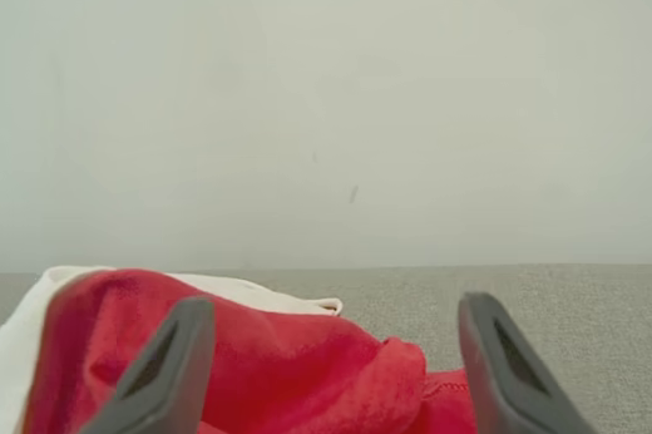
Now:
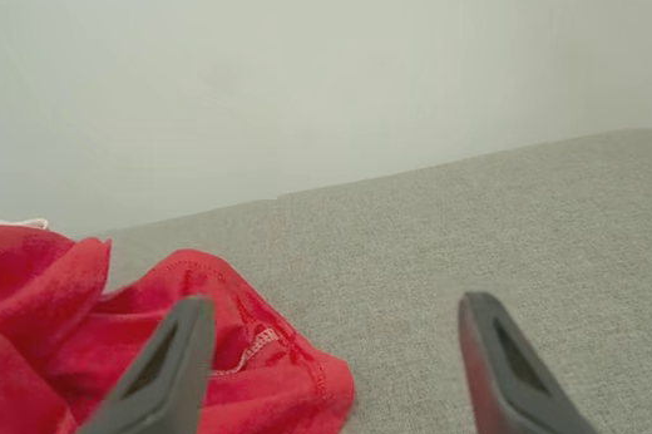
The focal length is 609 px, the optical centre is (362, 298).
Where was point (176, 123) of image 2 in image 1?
[419, 158]
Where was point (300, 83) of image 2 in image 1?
[566, 134]
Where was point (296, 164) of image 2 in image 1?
[538, 221]
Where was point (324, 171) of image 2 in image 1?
[567, 232]
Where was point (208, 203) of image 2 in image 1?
[432, 245]
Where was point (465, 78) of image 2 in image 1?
out of view
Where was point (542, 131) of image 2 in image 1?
out of view
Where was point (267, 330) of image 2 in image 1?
out of view
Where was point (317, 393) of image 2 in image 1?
out of view
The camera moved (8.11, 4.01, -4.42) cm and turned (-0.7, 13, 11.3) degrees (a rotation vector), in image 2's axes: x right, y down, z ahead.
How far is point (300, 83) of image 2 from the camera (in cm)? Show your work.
Same point in image 1: (566, 134)
Lens distortion: small
With the camera's turn undone = (566, 134) rotated by (0.7, -13, -11.3) degrees = (387, 111)
Shift in x = 387 - 300 = 87 px
Pixels from centre = 387 - 362 = 25 px
Depth = (focal length * move right - pixels from centre * move ahead) / shift = (609 * 8.11 - 25 * (-4.42)) / 87 = (4938.99 - (-110.5)) / 87 = 5049.49 / 87 = 58.0 cm
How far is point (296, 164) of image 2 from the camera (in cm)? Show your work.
Same point in image 1: (538, 221)
Lens distortion: small
With the camera's turn undone = (538, 221) rotated by (0.7, -13, -11.3) degrees = (378, 198)
Shift in x = 378 - 296 = 82 px
Pixels from centre = 378 - 362 = 16 px
Depth = (focal length * move right - pixels from centre * move ahead) / shift = (609 * 8.11 - 16 * (-4.42)) / 82 = (4938.99 - (-70.72)) / 82 = 5009.71 / 82 = 61.1 cm
